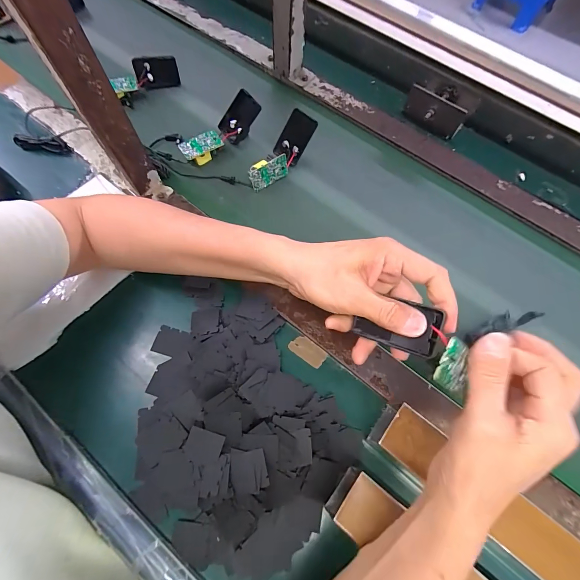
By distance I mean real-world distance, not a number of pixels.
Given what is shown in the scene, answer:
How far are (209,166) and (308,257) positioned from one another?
0.321m

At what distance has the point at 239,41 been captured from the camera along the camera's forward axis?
620 millimetres

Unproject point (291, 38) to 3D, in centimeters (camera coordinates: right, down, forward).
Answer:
(0.2, -42.0, 51.8)

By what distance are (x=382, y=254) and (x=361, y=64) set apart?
58.2 centimetres

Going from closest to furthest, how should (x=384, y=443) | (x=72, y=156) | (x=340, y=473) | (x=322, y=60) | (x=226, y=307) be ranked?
(x=384, y=443), (x=340, y=473), (x=226, y=307), (x=72, y=156), (x=322, y=60)

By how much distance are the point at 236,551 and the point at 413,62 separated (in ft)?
2.531

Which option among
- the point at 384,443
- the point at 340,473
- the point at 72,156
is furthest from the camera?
the point at 72,156

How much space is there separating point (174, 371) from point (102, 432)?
0.315 ft

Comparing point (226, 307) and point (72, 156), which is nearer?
point (226, 307)

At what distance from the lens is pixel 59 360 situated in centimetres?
36.9

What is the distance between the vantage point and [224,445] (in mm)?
324

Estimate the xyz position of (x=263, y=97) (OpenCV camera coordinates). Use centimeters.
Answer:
(-4.9, -35.1, 56.6)

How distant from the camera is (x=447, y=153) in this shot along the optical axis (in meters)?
0.522

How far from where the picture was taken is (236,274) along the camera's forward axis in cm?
32.7

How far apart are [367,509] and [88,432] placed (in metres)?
0.300

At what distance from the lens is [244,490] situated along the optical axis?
0.306 m

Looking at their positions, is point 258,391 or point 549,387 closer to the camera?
point 549,387

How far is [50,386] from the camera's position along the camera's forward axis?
35.7 cm

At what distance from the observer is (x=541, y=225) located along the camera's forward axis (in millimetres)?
472

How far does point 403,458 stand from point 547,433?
13.0 centimetres

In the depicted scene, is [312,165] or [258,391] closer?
[258,391]

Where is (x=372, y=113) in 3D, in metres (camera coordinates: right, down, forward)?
(0.146, -0.312, 0.546)

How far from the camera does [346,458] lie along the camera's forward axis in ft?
1.123
